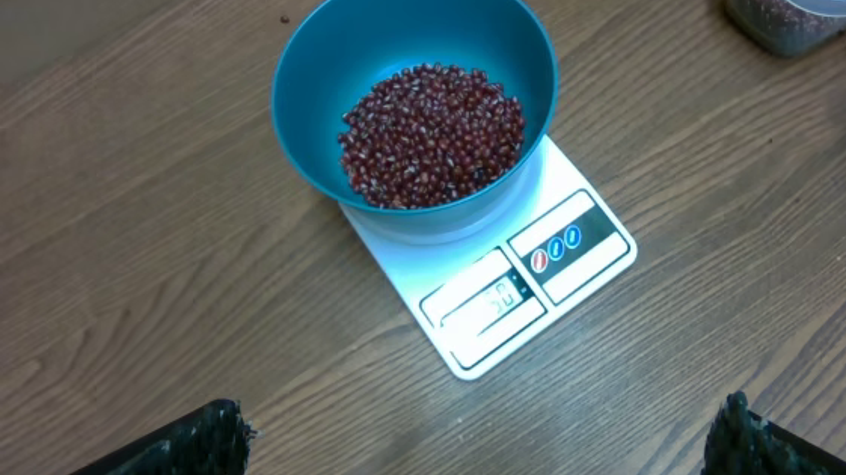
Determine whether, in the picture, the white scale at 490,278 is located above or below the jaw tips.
above
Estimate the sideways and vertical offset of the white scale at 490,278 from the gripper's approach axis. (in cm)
0.5 cm right and 8.7 cm down
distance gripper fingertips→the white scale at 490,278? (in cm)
23.6 cm
